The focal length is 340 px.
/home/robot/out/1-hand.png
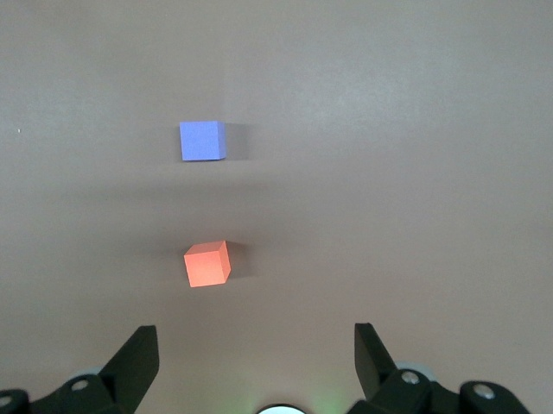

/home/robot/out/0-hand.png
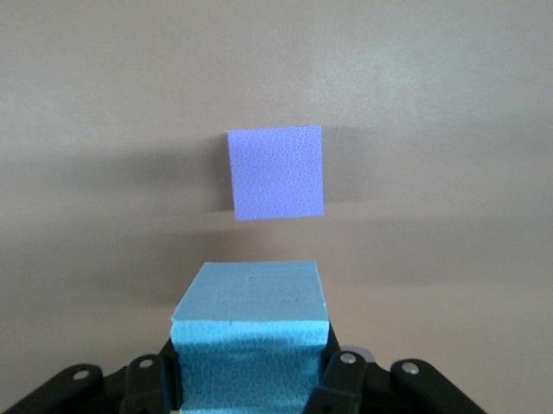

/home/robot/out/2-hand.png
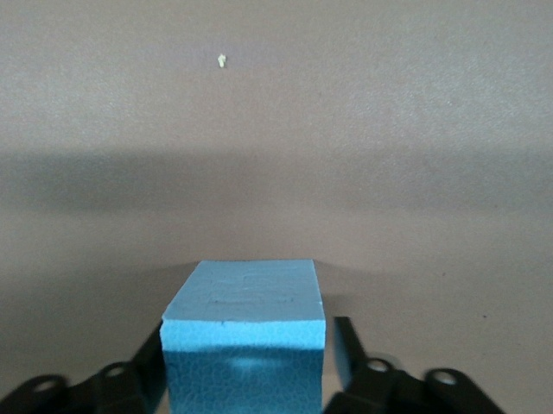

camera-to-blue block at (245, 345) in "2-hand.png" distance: 12 cm
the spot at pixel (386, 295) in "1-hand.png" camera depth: 64 cm
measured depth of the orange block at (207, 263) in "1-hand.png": 57 cm
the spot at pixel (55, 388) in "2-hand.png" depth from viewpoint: 10 cm
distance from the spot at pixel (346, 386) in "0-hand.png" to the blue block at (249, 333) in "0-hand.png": 4 cm
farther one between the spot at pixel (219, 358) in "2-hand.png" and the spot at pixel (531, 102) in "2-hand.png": The spot at pixel (531, 102) in "2-hand.png"
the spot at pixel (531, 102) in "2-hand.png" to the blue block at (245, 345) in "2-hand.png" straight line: 17 cm
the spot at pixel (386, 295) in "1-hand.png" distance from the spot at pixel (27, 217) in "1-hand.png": 69 cm
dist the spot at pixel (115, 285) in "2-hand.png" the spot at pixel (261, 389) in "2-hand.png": 10 cm
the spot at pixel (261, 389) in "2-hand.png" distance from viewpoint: 12 cm
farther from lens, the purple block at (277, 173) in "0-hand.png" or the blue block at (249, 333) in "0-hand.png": The purple block
